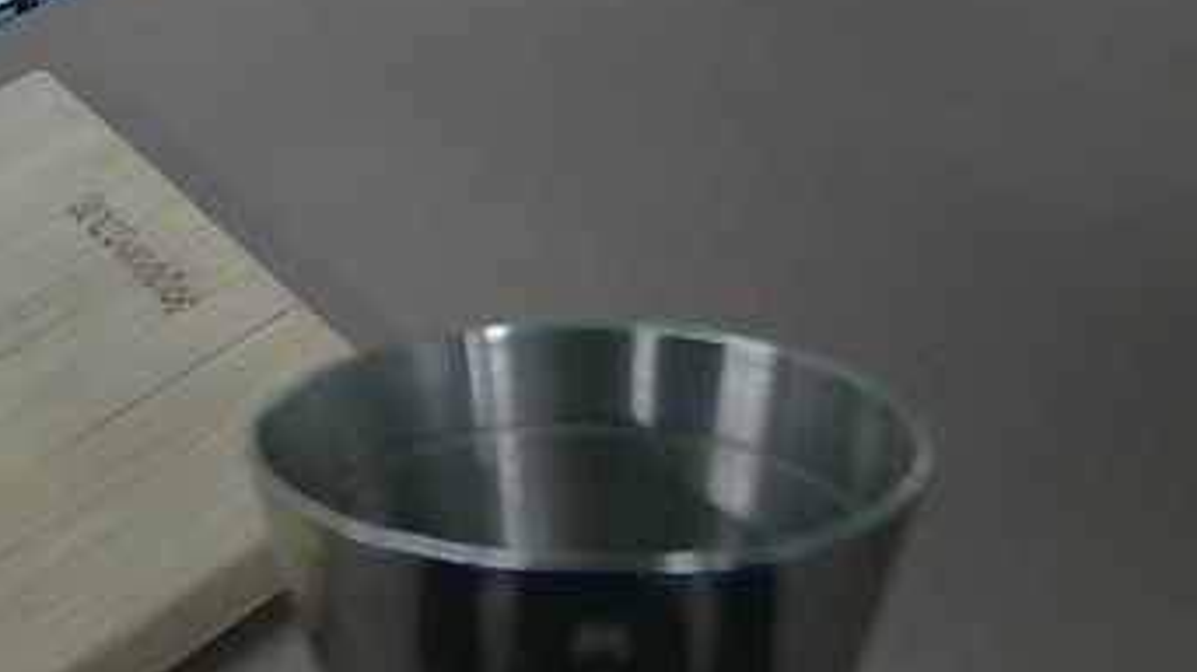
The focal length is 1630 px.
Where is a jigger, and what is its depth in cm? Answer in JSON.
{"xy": [589, 593], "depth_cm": 14.3}
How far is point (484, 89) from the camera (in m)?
0.519
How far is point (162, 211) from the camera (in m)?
0.470
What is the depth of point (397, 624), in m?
0.152
